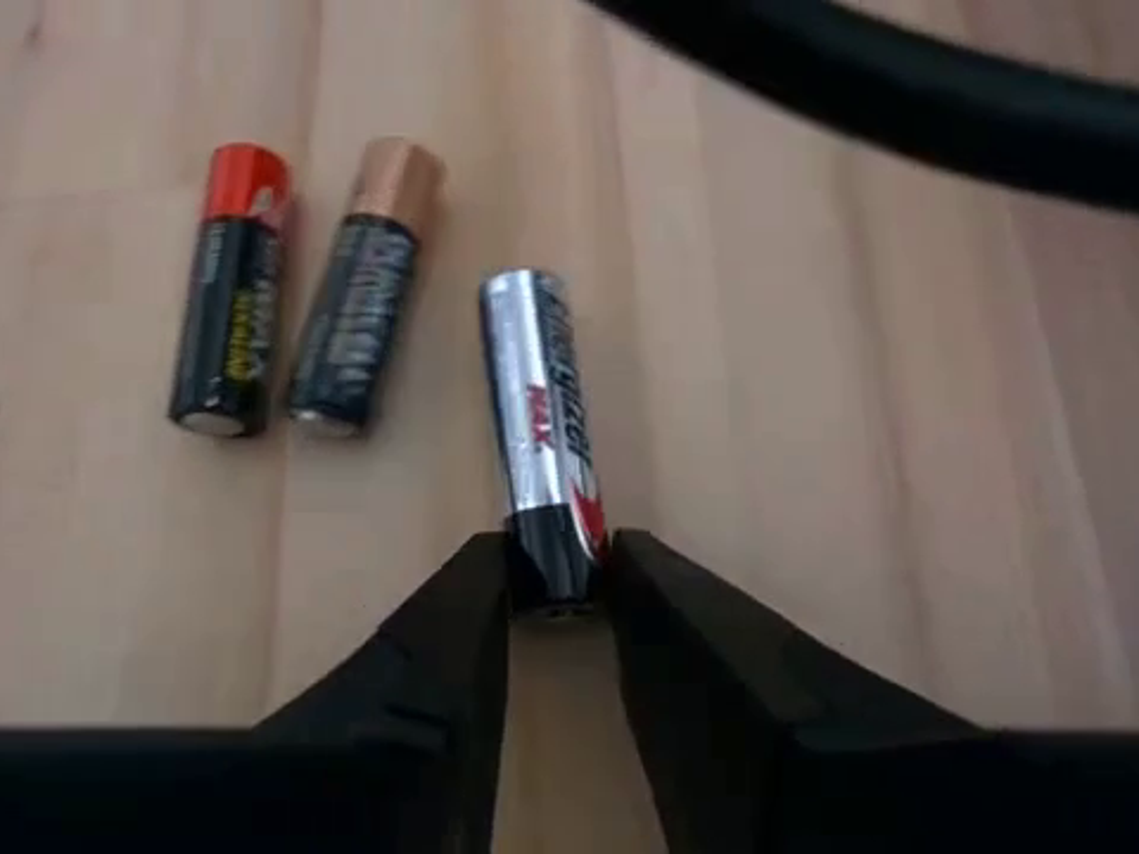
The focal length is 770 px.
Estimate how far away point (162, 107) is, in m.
0.148
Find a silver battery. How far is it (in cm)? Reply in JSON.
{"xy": [542, 437], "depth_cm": 10.1}
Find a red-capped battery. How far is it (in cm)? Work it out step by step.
Position in the image: (233, 321)
Endpoints: (213, 435), (259, 147)
Size in pixels = sqrt((259 - 213)^2 + (435 - 147)^2) = 292 px
Real size: about 4.8 cm
Depth = focal length * real size / size in pixels = 770 * 4.8 / 292 = 12.7 cm
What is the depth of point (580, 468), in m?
0.101
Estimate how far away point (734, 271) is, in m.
0.119
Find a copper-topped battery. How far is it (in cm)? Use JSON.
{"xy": [350, 319], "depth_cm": 11.2}
